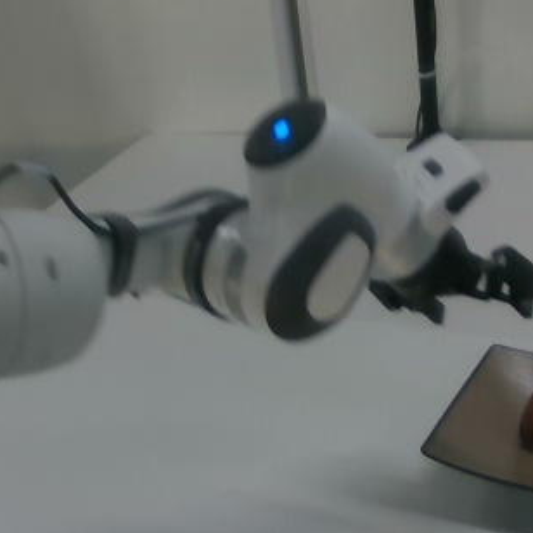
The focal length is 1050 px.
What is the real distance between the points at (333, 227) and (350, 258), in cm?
2.8
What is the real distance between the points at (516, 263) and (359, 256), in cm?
19.9
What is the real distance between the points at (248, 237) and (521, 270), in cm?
27.5
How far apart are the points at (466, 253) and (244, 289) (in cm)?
23.3
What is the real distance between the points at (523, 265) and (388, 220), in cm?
16.6
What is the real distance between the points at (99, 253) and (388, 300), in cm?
41.3
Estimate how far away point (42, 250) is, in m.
0.619
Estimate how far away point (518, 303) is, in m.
0.944
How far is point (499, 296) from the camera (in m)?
0.939
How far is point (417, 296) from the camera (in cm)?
91.3
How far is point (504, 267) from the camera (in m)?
0.895
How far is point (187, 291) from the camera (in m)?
0.844
